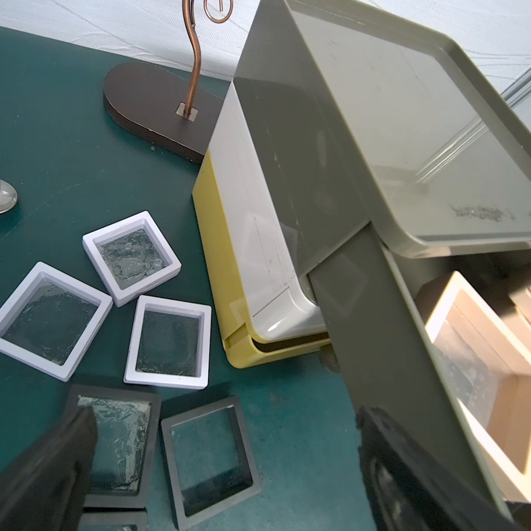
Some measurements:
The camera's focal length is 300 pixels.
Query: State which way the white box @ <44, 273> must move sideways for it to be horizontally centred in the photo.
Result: Right
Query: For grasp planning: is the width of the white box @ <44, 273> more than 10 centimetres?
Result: Nope
